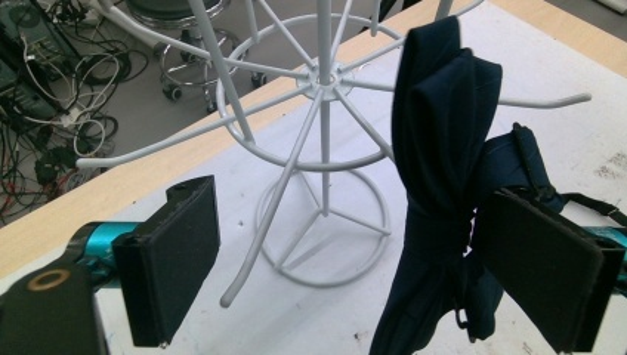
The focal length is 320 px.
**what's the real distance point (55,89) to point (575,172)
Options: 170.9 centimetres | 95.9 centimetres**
170.9 centimetres

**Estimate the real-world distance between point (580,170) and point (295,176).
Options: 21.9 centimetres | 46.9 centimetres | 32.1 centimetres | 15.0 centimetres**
32.1 centimetres

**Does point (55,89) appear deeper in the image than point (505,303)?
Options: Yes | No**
Yes

